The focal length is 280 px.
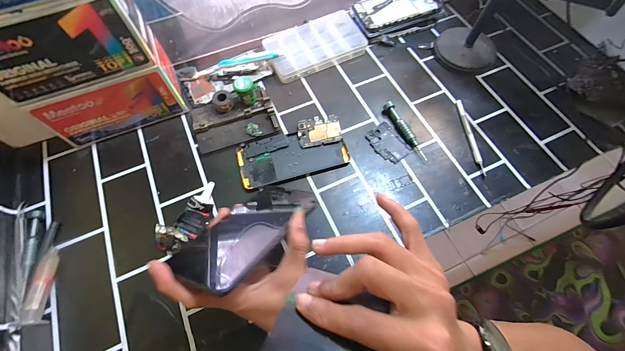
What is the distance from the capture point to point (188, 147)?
433 millimetres

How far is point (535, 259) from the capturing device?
1144 millimetres

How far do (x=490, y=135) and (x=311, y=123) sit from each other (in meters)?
0.283

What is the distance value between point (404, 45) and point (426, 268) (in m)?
0.468

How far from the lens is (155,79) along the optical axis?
393mm

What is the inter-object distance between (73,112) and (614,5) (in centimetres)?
69.2

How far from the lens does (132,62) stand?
14.13 inches

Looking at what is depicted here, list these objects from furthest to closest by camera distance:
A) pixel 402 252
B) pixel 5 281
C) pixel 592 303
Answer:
pixel 592 303 > pixel 5 281 > pixel 402 252

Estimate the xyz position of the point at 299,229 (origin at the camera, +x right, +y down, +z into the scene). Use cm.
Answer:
(-1.3, 5.4, 27.8)

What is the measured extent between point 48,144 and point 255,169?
0.336m

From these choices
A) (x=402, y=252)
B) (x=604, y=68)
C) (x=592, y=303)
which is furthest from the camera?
(x=592, y=303)

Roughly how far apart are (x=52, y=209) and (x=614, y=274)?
178.3cm

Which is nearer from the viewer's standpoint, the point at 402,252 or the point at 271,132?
the point at 402,252

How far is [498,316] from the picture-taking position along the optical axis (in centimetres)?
107.9

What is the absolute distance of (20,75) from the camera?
31.7 cm

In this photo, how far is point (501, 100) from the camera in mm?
471

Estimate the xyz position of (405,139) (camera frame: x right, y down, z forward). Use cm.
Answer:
(14.5, -5.6, 43.3)

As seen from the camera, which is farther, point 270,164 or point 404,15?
point 404,15

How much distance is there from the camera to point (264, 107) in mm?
444

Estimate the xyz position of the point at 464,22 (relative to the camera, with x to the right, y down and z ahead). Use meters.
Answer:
(0.300, -0.301, 0.547)

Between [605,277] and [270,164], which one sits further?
[605,277]

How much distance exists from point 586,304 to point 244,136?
1419 mm

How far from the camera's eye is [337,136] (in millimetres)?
432
